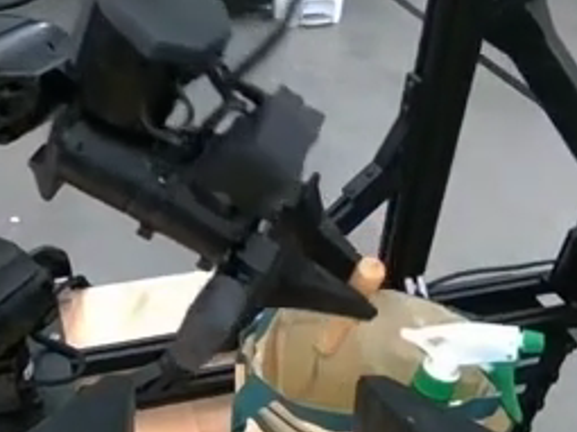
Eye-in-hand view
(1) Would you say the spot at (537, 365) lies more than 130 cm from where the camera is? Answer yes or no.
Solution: No.
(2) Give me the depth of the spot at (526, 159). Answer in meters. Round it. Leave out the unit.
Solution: 3.01
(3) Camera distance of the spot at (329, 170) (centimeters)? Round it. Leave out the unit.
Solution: 283
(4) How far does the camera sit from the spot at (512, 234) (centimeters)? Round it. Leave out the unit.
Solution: 255
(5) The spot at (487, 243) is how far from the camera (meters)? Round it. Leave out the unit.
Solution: 2.48
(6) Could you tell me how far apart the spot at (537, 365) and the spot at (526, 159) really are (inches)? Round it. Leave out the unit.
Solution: 92
